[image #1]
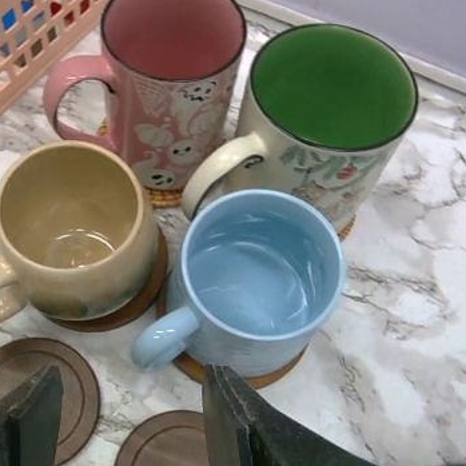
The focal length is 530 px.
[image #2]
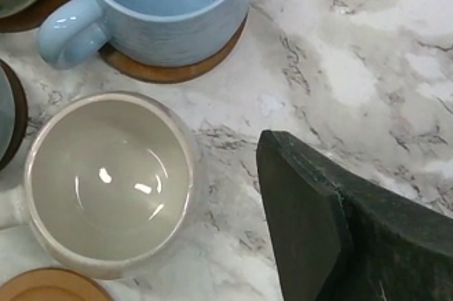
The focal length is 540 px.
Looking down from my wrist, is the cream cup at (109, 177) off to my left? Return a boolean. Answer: true
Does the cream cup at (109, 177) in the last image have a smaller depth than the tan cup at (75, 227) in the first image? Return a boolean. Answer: true
